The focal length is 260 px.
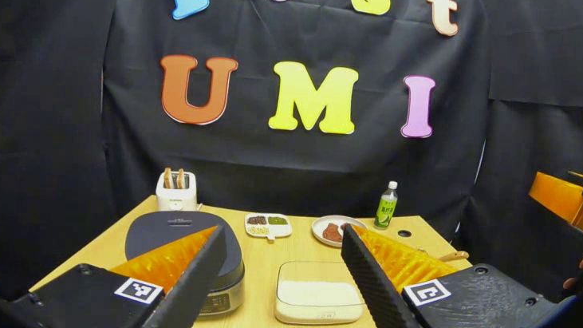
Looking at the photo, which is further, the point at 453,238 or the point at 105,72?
the point at 453,238

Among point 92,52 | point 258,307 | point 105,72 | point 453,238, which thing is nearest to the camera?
point 258,307

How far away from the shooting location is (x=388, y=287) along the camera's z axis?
0.078 m

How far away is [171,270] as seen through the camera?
0.296ft

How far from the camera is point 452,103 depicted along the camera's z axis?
2.973ft

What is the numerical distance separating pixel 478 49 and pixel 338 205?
1023 mm

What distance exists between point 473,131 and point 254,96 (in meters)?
0.948

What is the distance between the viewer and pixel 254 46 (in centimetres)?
86.6

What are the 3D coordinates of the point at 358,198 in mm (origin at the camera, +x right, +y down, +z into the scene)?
(278, 170, 1039)

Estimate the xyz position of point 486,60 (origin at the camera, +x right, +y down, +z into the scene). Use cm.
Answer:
(89.8, -48.0, 81.5)

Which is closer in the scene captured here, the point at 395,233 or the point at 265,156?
the point at 395,233

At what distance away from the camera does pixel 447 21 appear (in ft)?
2.665

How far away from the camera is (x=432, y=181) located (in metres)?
0.973

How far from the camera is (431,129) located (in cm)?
94.4

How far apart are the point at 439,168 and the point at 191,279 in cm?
109.7

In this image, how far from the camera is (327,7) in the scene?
818 mm

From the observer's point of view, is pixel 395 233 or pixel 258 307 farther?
pixel 395 233

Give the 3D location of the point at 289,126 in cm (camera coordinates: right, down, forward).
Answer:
(-0.9, -16.2, 96.3)

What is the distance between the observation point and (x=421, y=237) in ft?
2.575

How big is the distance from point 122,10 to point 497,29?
176.2cm

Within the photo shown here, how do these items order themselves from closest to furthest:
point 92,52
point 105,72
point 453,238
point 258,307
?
1. point 258,307
2. point 92,52
3. point 105,72
4. point 453,238

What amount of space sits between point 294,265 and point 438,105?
875mm

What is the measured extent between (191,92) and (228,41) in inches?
10.75
